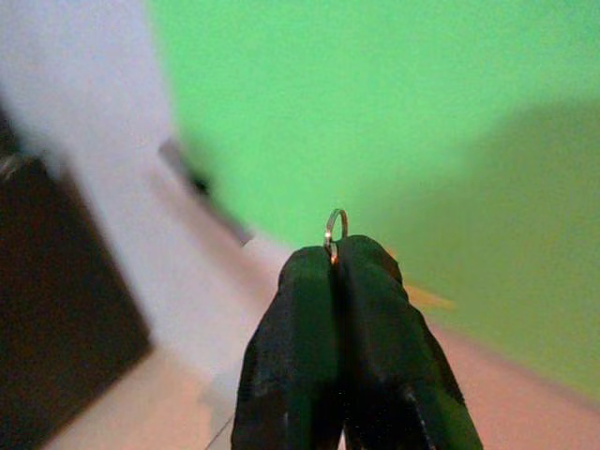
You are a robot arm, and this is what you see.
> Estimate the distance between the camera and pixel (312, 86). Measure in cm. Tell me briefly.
Pixel (312, 86) lies at roughly 24 centimeters from the camera.
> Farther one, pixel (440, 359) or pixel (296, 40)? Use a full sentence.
Comparing pixel (440, 359) with pixel (296, 40), the object at greater depth is pixel (296, 40).
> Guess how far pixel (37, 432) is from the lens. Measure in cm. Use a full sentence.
The distance from the camera to pixel (37, 432) comes out to 79 centimeters.
